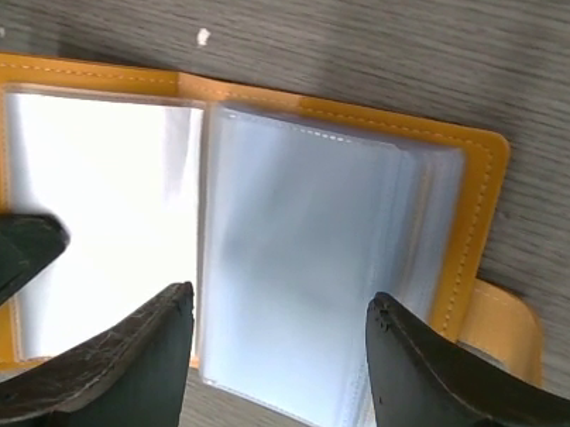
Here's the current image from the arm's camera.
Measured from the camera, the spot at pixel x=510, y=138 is 14.2 cm away.
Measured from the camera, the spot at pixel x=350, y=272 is 15.2 cm away.
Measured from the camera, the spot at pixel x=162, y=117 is 16.5 cm away.
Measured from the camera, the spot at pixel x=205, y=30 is 16.5 cm away.
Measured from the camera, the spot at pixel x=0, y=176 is 16.8 cm away.
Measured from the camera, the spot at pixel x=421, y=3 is 14.0 cm away.
